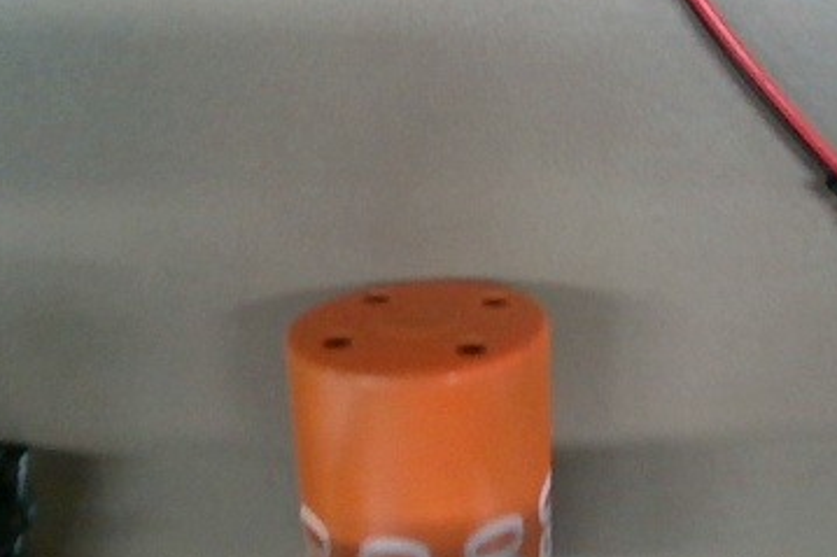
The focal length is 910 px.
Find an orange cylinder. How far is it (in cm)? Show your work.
Position in the image: (420, 548)
Edges: (304, 535), (552, 531)
Span in the image = sqrt((552 - 304)^2 + (535 - 531)^2) = 248 px
Physical span: about 4.2 cm
Depth = focal length * physical span / span in the image = 910 * 4.2 / 248 = 15.4 cm
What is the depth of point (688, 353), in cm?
18.4
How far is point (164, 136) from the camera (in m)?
0.164
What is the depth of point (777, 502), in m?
0.195
